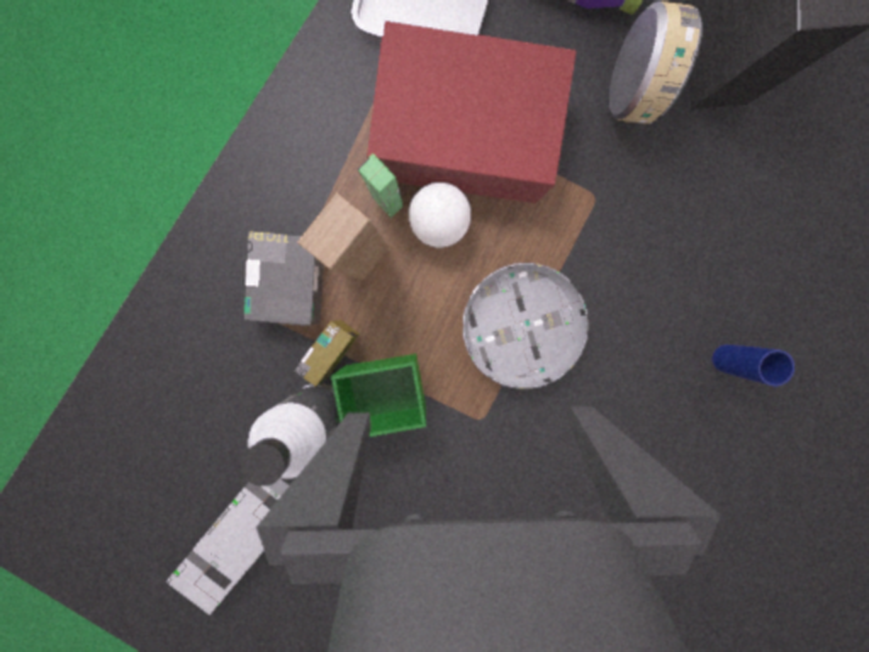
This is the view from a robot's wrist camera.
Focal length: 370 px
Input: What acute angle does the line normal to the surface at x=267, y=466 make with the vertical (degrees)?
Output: Around 0°.
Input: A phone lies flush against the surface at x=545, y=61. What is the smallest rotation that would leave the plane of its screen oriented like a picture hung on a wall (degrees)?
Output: Around 90°.
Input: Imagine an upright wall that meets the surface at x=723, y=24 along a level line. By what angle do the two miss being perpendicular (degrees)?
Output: Around 90°.
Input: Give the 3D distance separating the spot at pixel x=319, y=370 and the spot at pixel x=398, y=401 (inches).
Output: Around 3 inches.
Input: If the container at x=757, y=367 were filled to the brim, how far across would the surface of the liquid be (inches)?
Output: Around 1 inch.
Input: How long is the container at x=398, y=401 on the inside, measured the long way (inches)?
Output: Around 3 inches.
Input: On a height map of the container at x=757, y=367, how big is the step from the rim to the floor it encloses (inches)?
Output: Around 2 inches.
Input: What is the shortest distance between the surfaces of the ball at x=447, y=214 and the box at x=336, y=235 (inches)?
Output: Around 1 inch.
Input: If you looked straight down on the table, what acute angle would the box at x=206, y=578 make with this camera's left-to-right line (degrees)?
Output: Around 50°.
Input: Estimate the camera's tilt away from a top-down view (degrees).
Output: Around 4°.
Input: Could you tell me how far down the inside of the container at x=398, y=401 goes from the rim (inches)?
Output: Around 2 inches.
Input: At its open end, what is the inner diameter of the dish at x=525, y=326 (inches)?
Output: Around 5 inches.
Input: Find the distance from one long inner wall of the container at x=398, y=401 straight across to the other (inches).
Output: Around 2 inches.
